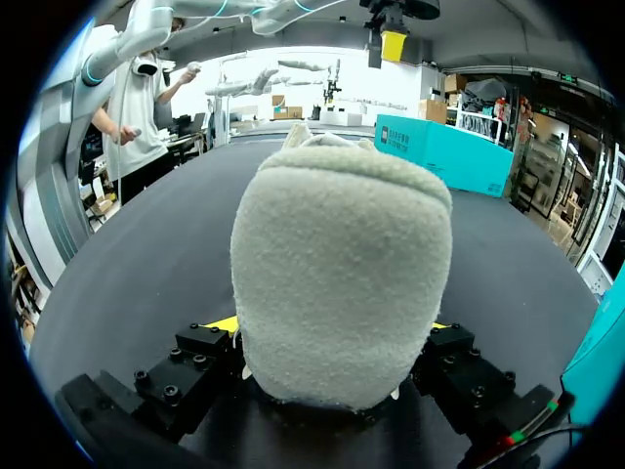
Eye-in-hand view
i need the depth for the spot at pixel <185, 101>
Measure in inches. approx. 86.6 inches
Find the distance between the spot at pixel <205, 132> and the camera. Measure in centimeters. approx. 180.2 centimeters
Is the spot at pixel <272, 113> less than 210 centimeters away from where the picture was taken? no
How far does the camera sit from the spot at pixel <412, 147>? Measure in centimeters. approx. 40.2 centimeters
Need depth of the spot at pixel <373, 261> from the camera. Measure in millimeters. approx. 48 millimeters
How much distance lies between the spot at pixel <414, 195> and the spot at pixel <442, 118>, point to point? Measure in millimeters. approx. 3003 millimeters
